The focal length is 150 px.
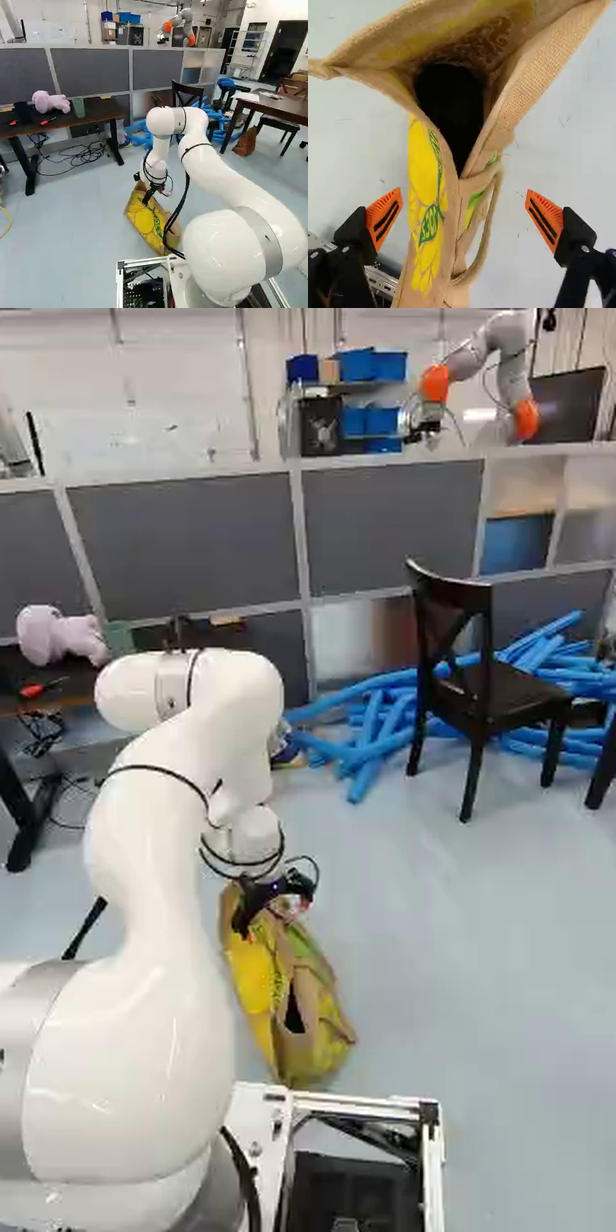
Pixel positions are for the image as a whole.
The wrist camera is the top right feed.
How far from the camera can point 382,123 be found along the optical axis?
42.2 cm

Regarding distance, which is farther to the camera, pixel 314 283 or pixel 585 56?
pixel 585 56

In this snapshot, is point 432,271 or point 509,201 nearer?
point 432,271

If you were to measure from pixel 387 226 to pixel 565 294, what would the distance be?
143 millimetres

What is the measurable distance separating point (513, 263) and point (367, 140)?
639mm

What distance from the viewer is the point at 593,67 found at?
15.74 inches

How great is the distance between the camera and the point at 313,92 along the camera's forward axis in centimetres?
39.9

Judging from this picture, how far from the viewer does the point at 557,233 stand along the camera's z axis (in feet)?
0.380

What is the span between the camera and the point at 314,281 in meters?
0.085

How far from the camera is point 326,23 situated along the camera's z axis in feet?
1.203

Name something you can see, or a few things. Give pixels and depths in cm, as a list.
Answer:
- bag [534, 82]: 11.5 cm
- green lettering [430, 226]: 28.3 cm

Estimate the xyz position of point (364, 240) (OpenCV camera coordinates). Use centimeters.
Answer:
(-7.2, 6.4, 11.1)

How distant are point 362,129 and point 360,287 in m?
0.429

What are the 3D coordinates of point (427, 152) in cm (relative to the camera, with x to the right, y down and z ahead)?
(-6.1, -0.3, 27.8)

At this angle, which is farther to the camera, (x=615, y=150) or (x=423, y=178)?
(x=615, y=150)

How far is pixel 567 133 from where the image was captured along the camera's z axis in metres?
0.438

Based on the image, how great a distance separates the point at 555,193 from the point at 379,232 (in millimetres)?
514

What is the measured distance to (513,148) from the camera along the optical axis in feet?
1.457
